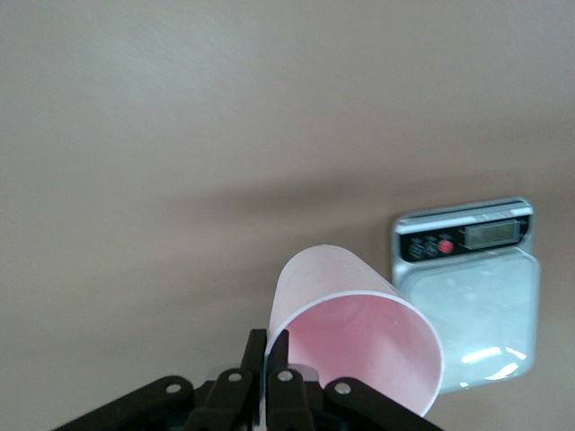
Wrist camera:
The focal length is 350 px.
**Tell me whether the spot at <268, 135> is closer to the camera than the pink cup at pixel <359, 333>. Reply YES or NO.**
NO.

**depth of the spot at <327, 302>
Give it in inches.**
9.3 inches.

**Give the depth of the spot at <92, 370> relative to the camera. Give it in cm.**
Estimated at 34.3 centimeters.

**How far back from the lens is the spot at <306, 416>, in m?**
About 0.091 meters from the camera.

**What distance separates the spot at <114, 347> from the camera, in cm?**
Maybe 34.0 centimeters.

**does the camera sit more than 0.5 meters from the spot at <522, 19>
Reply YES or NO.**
NO.

